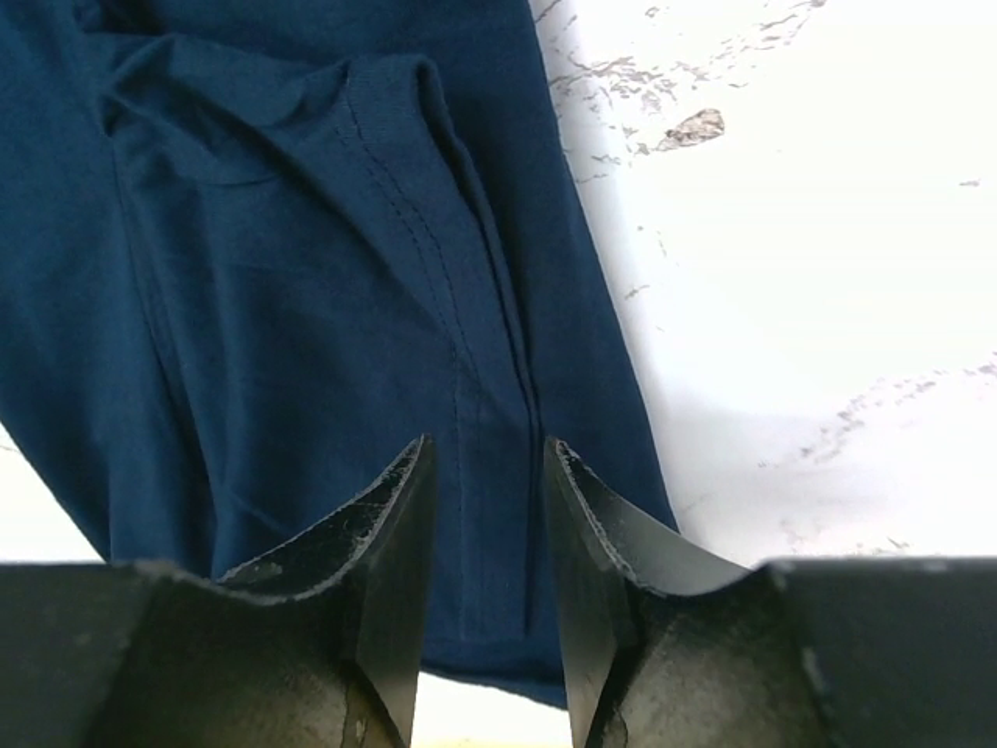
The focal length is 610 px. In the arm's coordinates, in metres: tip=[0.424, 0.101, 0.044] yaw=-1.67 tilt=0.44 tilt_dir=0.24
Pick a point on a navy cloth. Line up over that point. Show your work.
Navy cloth: pixel (296, 245)
Where the gripper would land: (499, 417)
Error right in the image ≈ -0.050 m
Error up in the image ≈ 0.047 m
Image right, in the arm's axes = (cos(yaw), sin(yaw)) = (cos(-1.67), sin(-1.67)) = (-0.099, -0.995)
Image up, in the arm's axes = (-sin(yaw), cos(yaw)) = (0.995, -0.099)
Move = error right · image right + error up · image up = -0.050 · (-0.099, -0.995) + 0.047 · (0.995, -0.099) = (0.052, 0.045) m
Goal = tip + move = (0.424, 0.101) + (0.052, 0.045) = (0.476, 0.146) m
Length of the move = √(0.052² + 0.045²) = 0.069 m
Lined up to begin with (within 0.02 m)? 0.069 ≥ 0.02, so no
